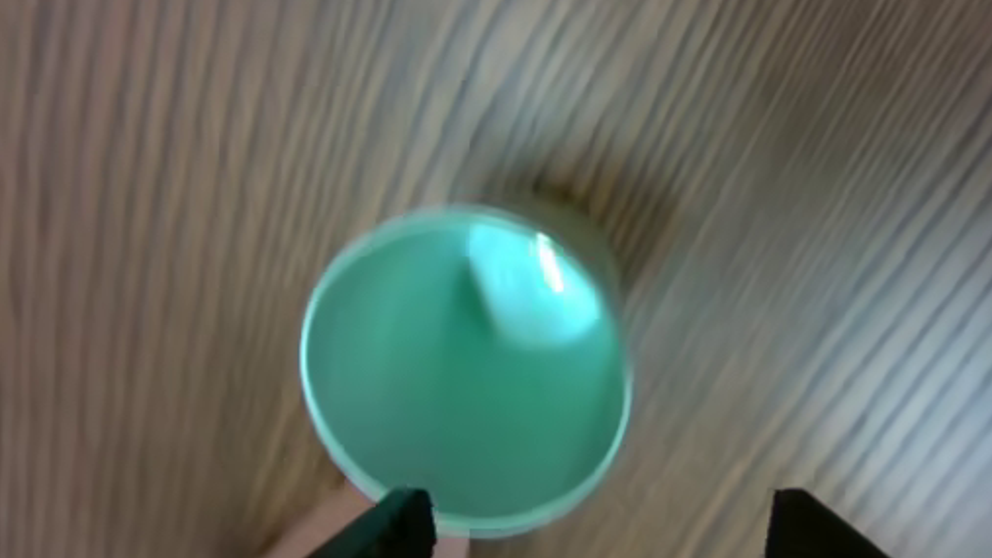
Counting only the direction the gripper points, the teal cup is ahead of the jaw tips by 10.2 centimeters.
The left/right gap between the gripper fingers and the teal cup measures 3.9 centimeters left.
